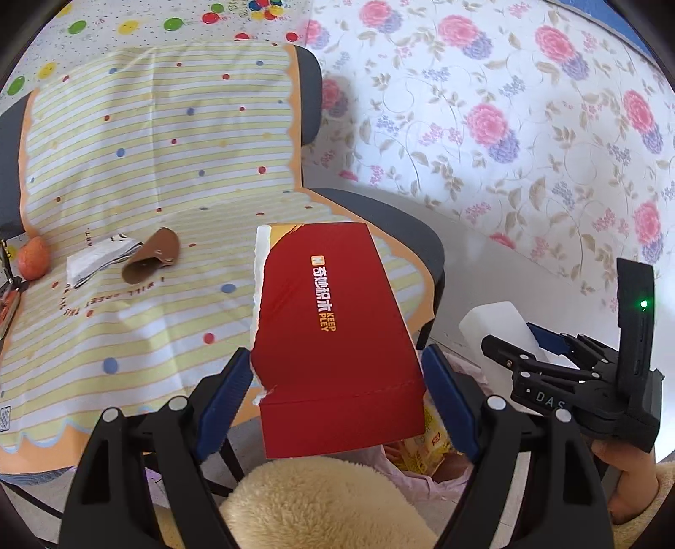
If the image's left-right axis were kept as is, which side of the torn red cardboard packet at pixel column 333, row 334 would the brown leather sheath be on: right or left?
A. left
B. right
A
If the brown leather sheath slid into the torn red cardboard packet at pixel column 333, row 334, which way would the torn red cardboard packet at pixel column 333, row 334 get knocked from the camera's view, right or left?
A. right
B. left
A
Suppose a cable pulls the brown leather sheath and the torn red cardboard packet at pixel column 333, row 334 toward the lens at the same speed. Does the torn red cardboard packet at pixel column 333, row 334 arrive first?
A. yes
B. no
A
